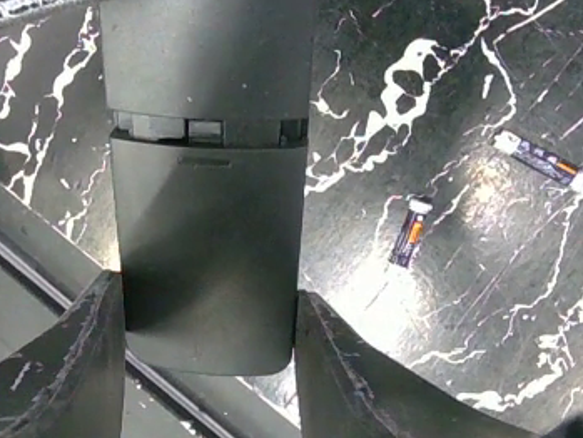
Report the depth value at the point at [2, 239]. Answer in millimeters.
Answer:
~391 millimeters
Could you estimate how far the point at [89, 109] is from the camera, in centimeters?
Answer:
~36 centimeters
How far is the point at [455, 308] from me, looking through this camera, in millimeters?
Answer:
~334 millimeters
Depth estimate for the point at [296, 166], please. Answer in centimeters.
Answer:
~13 centimeters
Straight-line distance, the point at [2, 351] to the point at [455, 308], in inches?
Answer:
~11 inches
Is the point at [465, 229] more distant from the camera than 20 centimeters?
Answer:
Yep
